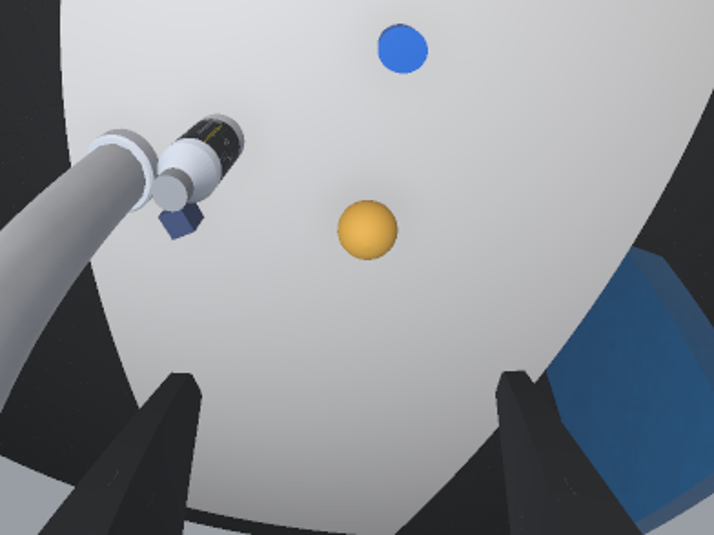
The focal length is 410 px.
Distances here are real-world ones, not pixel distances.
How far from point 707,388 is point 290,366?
1041 mm

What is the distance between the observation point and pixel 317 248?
0.434 metres

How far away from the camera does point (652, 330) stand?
1.020m

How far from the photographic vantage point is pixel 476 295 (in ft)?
1.520

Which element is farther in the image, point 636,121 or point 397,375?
point 397,375

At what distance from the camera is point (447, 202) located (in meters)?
0.393

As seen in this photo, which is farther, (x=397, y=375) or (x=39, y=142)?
(x=39, y=142)

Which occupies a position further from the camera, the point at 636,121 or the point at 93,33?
the point at 636,121

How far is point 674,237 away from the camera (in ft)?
4.069

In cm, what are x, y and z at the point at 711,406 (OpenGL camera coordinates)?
(91.1, -33.8, -72.2)

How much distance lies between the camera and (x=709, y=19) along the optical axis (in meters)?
0.238

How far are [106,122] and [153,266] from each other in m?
0.185

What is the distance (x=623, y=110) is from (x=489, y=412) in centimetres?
49.3

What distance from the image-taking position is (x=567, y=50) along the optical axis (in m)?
0.290

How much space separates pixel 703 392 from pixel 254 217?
113.6 centimetres

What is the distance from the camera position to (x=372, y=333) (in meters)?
0.509

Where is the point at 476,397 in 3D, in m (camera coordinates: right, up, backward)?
(0.184, -0.199, -0.588)
